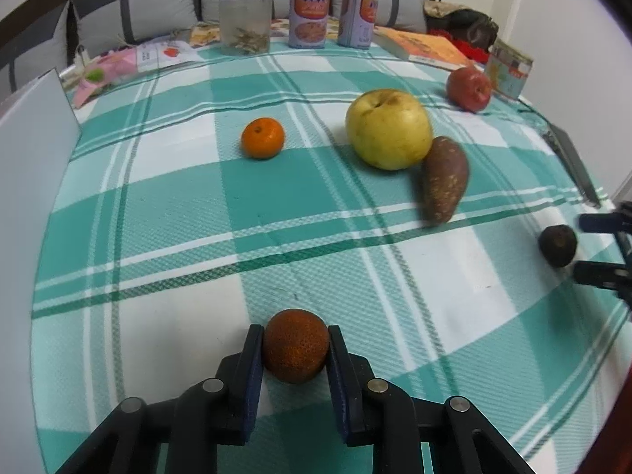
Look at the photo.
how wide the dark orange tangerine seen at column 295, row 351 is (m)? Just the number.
0.027
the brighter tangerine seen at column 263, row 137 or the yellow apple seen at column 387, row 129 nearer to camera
yellow apple
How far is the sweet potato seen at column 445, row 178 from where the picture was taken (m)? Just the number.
0.156
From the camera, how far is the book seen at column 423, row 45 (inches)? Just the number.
14.9
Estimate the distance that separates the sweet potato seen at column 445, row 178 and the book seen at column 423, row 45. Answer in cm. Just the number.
47.7
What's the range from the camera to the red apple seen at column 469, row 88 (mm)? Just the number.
243
